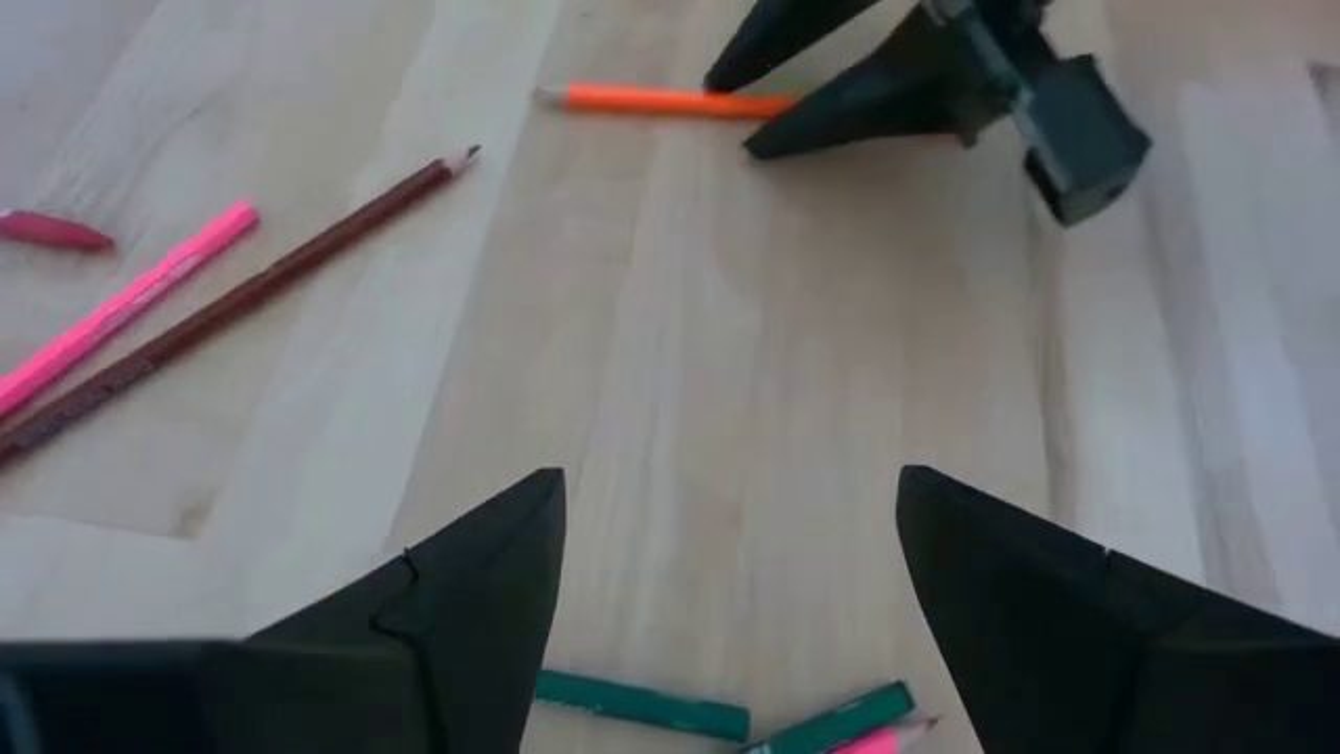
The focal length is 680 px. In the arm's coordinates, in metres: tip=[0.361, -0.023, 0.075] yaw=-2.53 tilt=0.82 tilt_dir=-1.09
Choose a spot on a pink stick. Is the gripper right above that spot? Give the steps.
Pink stick: pixel (80, 338)
Where the gripper would land: (672, 588)
Error right in the picture ≈ -0.167 m
Error up in the picture ≈ 0.063 m
Picture right, in the arm's axes = (cos(yaw), sin(yaw)) = (cos(-2.53), sin(-2.53)) = (-0.819, -0.574)
Picture up, in the arm's axes = (-sin(yaw), cos(yaw)) = (0.574, -0.819)
Move = error right * picture right + error up * picture up = -0.167 * (-0.819, -0.574) + 0.063 * (0.574, -0.819) = (0.173, 0.044) m
Goal = tip + move = (0.361, -0.023) + (0.173, 0.044) = (0.534, 0.021) m
Distance to move = sqrt(0.173^2 + 0.044^2) = 0.179 m
Lined up (within 0.02 m)? 0.179 >= 0.02, so no
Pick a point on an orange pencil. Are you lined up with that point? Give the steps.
Orange pencil: pixel (608, 97)
Where the gripper would land: (672, 588)
Error right in the picture ≈ -0.026 m
Error up in the picture ≈ 0.172 m
Picture right, in the arm's axes = (cos(yaw), sin(yaw)) = (cos(-2.53), sin(-2.53)) = (-0.819, -0.574)
Picture up, in the arm's axes = (-sin(yaw), cos(yaw)) = (0.574, -0.819)
Move = error right * picture right + error up * picture up = -0.026 * (-0.819, -0.574) + 0.172 * (0.574, -0.819) = (0.120, -0.126) m
Goal = tip + move = (0.361, -0.023) + (0.120, -0.126) = (0.481, -0.149) m
Distance to move = sqrt(0.120^2 + (-0.126)^2) = 0.174 m
Lined up (within 0.02 m)? 0.174 >= 0.02, so no
